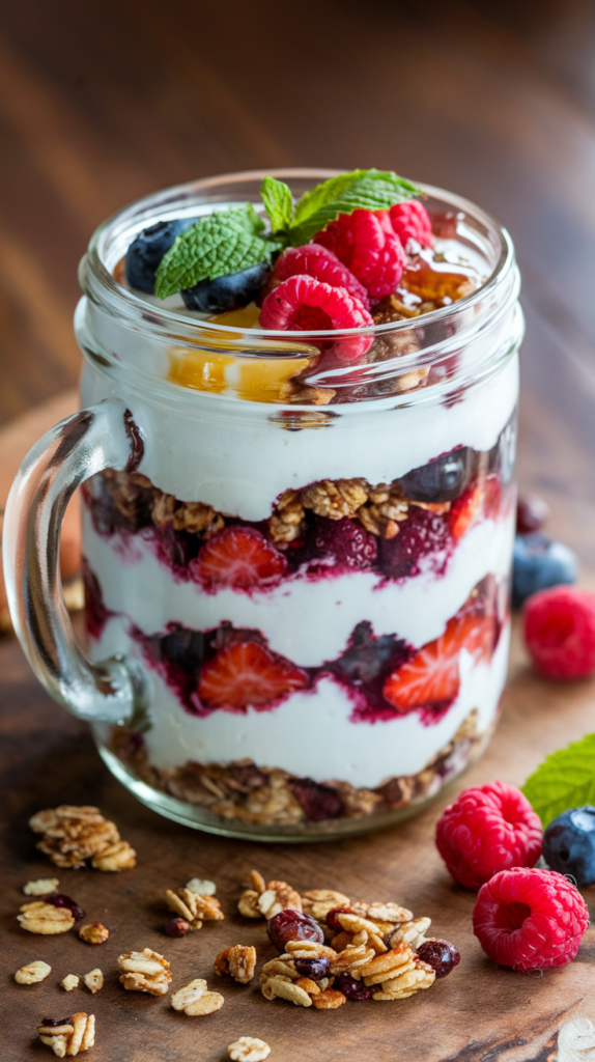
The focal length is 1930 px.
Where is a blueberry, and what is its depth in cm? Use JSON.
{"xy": [226, 290], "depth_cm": 34.7}
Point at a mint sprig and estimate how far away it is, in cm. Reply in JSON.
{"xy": [286, 226], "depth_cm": 36.8}
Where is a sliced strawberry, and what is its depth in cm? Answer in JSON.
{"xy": [440, 664], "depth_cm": 36.6}
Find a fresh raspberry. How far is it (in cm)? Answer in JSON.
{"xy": [317, 312], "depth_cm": 33.9}
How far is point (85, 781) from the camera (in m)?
0.399
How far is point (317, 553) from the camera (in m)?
0.342
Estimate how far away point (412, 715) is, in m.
0.367
